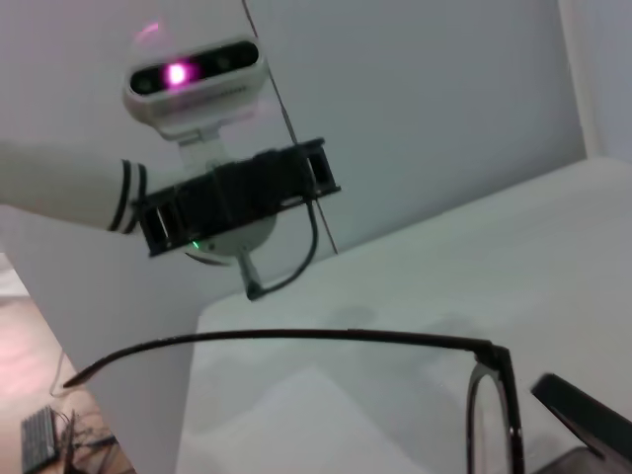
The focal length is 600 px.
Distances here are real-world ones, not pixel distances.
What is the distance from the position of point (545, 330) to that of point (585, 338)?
0.112 feet

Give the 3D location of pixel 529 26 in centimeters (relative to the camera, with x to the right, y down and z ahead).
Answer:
(26.4, -27.2, 77.1)

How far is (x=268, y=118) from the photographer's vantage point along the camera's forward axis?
738 millimetres

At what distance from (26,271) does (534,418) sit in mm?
609

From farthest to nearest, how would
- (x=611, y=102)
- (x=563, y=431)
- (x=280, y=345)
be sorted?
(x=611, y=102), (x=280, y=345), (x=563, y=431)

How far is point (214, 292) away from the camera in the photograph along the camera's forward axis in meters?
0.80

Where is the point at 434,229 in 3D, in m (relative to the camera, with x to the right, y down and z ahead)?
(0.147, -0.012, 0.785)

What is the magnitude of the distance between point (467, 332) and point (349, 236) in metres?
0.30

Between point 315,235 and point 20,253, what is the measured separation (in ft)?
1.20

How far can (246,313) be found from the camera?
728 mm

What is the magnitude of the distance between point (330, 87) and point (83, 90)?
0.29 m

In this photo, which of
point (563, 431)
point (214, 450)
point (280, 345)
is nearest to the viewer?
point (563, 431)

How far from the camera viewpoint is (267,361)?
0.61 m

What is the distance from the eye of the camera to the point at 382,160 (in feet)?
2.60

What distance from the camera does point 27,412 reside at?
80.36 inches

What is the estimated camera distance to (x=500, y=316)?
22.14 inches

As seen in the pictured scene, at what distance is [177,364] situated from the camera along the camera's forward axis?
0.83m

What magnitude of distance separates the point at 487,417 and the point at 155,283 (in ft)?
1.58

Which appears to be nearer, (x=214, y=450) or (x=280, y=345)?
(x=214, y=450)

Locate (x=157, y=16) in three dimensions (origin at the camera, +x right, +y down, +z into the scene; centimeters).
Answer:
(-18.5, -24.9, 67.4)

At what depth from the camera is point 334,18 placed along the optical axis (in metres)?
0.72

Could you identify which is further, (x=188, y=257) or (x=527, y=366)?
(x=188, y=257)
